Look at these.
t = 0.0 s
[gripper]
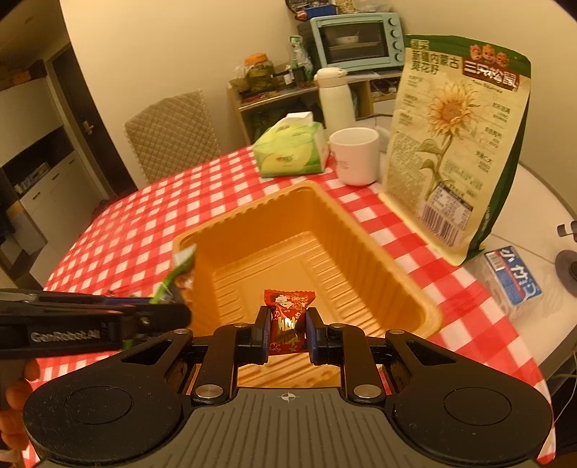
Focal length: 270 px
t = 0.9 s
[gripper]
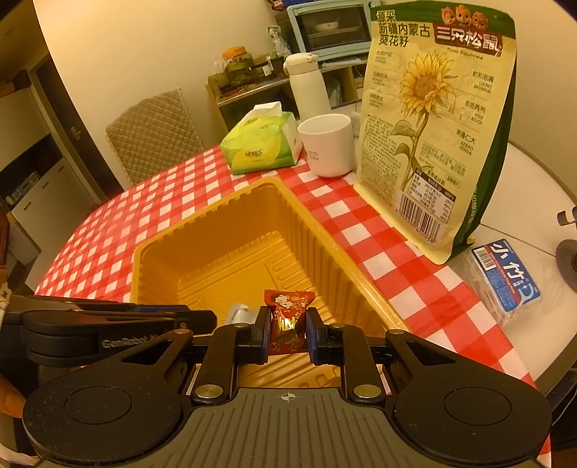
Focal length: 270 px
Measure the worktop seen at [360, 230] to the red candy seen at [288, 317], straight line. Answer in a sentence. The distance separating the worktop seen at [360, 230] and the red candy seen at [288, 317] is roughly 0.214 metres.
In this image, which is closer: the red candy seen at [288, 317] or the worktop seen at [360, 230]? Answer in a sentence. Of the two, the red candy seen at [288, 317] and the worktop seen at [360, 230], the one nearest the camera is the red candy.
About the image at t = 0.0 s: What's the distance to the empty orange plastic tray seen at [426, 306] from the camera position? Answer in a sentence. The picture puts the empty orange plastic tray seen at [426, 306] at a depth of 0.192 metres.
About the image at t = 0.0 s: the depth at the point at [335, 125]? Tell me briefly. The point at [335, 125] is at a depth of 0.542 metres.
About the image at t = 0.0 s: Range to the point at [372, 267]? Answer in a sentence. Measured from the camera, the point at [372, 267] is 0.256 metres away.
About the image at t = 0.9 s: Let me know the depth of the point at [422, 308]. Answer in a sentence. Measured from the camera, the point at [422, 308] is 0.227 metres away.
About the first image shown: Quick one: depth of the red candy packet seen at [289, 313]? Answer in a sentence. The scene depth at the red candy packet seen at [289, 313] is 0.137 metres.
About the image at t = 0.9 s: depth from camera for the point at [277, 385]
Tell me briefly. The point at [277, 385] sits 0.217 metres from the camera.
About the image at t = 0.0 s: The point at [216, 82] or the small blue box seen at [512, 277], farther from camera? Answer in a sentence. Seen from the camera, of the point at [216, 82] and the small blue box seen at [512, 277] the further one is the point at [216, 82].
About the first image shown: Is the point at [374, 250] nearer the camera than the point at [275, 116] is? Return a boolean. true
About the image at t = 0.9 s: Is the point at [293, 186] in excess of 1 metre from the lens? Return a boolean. false
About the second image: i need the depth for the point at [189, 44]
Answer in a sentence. The camera sees the point at [189, 44] at a depth of 0.997 metres.
